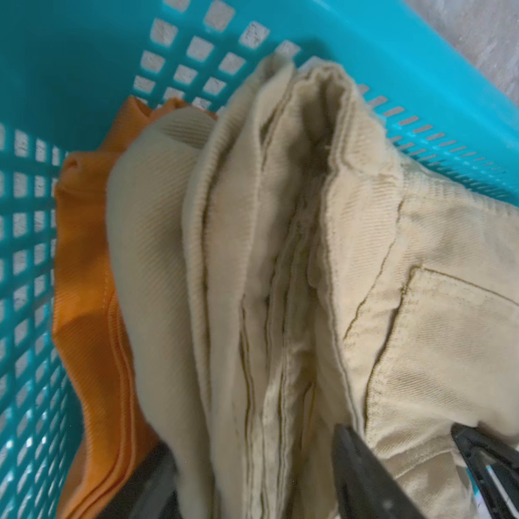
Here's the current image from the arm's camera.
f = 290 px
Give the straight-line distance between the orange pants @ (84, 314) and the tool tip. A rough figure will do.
91 mm

